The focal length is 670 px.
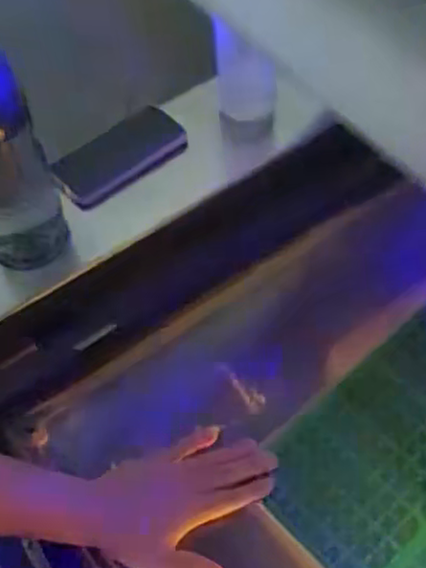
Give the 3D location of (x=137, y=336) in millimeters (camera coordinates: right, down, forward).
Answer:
(-81, 57, 717)

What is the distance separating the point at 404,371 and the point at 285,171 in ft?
0.838

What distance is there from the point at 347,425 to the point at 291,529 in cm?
11.5

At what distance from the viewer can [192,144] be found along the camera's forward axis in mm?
838

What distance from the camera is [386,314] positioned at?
33.41 inches

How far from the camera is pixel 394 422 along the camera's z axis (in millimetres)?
648

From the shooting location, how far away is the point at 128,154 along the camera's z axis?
793mm

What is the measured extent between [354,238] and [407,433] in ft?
0.926

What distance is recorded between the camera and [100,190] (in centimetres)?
75.1

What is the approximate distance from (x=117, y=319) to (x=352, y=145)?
0.323m

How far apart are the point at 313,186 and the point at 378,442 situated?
0.290 meters

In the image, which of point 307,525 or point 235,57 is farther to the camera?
point 235,57

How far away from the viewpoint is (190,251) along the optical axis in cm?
75.2

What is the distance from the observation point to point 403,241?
828mm

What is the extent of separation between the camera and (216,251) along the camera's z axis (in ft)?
2.475

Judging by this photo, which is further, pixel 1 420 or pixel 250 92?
pixel 250 92

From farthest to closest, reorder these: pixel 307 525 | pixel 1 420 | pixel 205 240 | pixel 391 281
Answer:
pixel 391 281
pixel 205 240
pixel 1 420
pixel 307 525

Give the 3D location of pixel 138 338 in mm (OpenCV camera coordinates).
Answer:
(-80, 59, 717)

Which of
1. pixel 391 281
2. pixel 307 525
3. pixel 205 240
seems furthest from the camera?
pixel 391 281

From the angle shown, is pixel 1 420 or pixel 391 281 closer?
pixel 1 420

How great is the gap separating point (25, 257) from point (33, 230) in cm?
3.0

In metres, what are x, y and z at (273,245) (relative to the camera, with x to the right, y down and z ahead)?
(0.068, -0.043, 0.759)

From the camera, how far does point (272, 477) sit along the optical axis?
2.027ft
